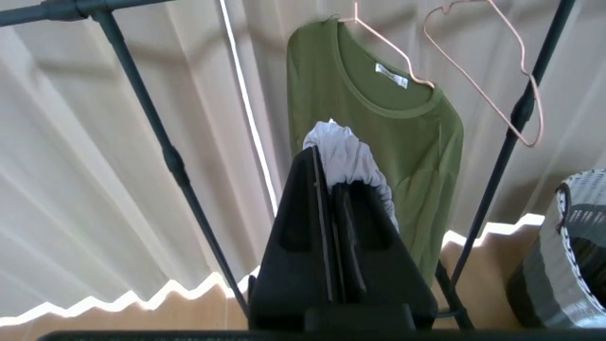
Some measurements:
Which object, the spot at pixel <325, 217> or the spot at pixel <464, 98>, has more distance to the camera?
spot at pixel <464, 98>
Find which of the spot at pixel <36, 42> and the spot at pixel <525, 64> lies farther from the camera.
spot at pixel <525, 64>
Out of the spot at pixel <112, 131> and the spot at pixel <530, 285>, which one is the farther away?
spot at pixel <530, 285>
